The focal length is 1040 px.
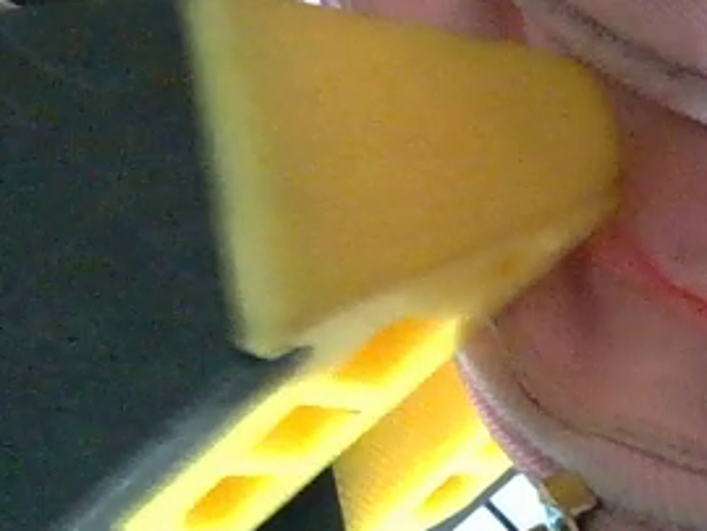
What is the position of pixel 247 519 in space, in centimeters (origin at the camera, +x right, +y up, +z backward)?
(-1.0, -2.5, -10.5)

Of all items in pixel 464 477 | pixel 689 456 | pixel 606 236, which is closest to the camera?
pixel 689 456

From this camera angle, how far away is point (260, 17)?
88 millimetres

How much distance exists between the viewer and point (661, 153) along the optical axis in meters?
0.098

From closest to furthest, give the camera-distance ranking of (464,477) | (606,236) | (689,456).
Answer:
(689,456)
(606,236)
(464,477)

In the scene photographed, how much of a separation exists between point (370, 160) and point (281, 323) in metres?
0.016

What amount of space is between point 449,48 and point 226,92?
0.021m

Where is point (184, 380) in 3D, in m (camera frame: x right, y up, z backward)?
(-0.013, -0.009, -0.083)

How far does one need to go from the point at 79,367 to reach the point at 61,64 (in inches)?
1.07

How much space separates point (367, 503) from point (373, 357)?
47 mm

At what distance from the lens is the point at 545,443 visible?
8.9cm

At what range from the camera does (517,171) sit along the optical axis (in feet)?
0.300

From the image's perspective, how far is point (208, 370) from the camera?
0.082 meters

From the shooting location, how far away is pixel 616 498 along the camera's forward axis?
81mm

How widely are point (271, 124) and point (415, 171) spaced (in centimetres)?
1.2

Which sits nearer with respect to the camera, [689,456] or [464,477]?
[689,456]

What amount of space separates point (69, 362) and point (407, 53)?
1.52 inches

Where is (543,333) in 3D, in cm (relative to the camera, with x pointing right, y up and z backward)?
(1.8, -0.6, -9.7)

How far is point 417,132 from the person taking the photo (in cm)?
8.9

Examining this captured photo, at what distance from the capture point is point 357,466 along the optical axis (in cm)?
13.5

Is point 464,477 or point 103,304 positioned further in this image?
point 464,477

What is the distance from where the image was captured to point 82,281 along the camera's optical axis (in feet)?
0.299

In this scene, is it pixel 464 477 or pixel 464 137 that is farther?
pixel 464 477
